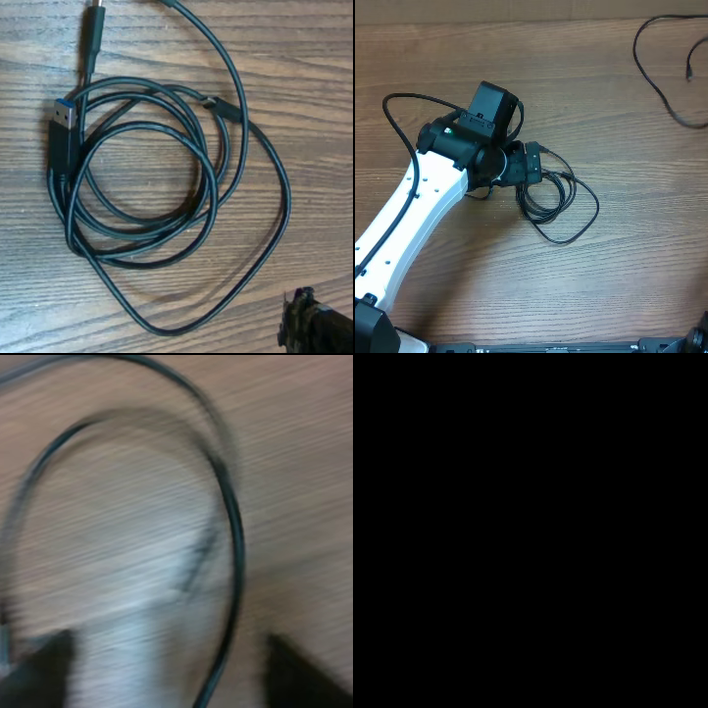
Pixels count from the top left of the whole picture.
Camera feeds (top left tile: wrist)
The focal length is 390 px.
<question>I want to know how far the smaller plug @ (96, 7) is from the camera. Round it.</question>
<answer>~21 centimetres</answer>
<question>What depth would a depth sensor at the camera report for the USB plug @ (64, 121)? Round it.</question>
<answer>~19 centimetres</answer>
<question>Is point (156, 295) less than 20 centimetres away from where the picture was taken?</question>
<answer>no</answer>
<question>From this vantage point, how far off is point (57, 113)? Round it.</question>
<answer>~20 centimetres</answer>
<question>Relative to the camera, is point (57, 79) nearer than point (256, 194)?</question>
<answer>yes</answer>
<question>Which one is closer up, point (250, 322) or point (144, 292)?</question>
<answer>point (144, 292)</answer>
